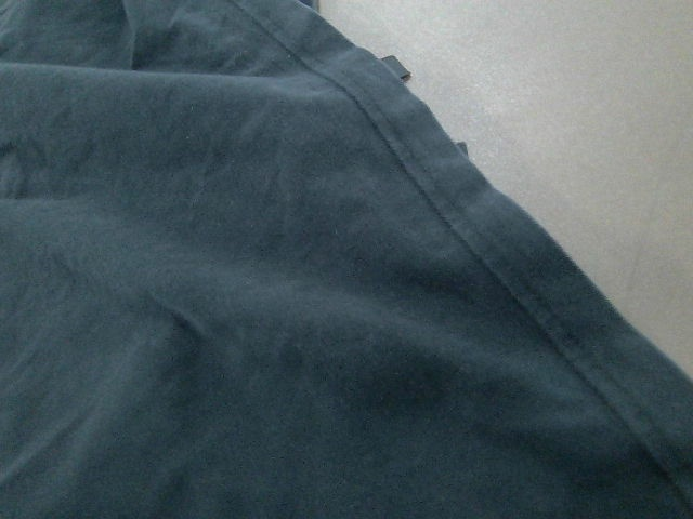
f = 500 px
Comparing the point at (392,351) with the point at (429,21), the nearer to the camera is the point at (392,351).
Along the camera's viewing axis, the point at (454,292) is 17.0 centimeters out.
From where the picture was taken, the point at (221,387) is about 18.9 centimeters away.
Relative to the camera, the point at (235,200) sits at a depth of 21.6 centimeters.
The point at (128,128) has a depth from the camera of 23.7 centimeters.
